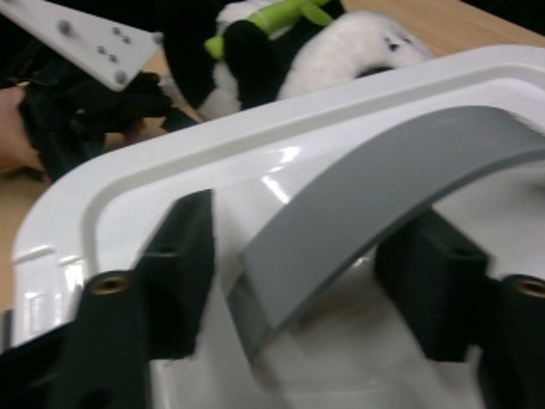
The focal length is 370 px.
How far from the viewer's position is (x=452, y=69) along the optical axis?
0.597 ft

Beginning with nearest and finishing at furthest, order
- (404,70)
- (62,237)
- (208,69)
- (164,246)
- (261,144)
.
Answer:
(164,246)
(62,237)
(261,144)
(404,70)
(208,69)

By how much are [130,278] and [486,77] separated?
0.190 m

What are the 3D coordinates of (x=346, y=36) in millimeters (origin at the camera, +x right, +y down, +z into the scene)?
(48, -109, 242)

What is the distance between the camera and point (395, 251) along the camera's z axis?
86 mm

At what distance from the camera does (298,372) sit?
0.092 metres

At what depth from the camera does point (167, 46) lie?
284 millimetres

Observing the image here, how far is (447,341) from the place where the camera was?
72 mm

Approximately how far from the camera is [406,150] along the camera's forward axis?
0.092 m

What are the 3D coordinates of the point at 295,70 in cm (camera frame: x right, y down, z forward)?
(1.6, -9.2, 25.4)

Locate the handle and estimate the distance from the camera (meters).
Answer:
(375, 171), 0.089 meters

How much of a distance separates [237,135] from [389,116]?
2.81 inches

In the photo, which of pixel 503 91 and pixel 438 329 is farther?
pixel 503 91

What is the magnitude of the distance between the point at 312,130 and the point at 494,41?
390mm

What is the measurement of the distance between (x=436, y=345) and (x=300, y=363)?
3.5cm

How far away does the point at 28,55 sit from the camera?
213 millimetres

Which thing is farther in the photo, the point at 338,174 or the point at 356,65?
the point at 356,65

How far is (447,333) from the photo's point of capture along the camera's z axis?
71 millimetres
